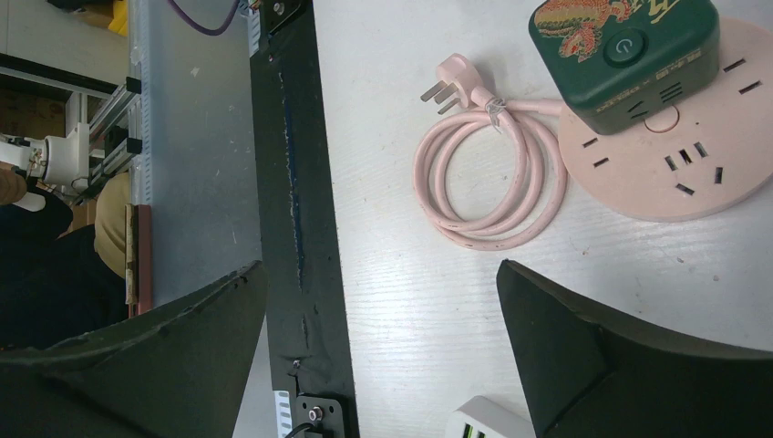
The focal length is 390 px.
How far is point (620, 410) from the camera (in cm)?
7.3
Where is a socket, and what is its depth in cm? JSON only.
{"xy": [669, 171], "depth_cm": 19.0}
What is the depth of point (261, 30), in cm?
49.1
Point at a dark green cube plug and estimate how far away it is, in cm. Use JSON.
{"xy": [629, 50], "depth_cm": 15.1}
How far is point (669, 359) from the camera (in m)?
0.060
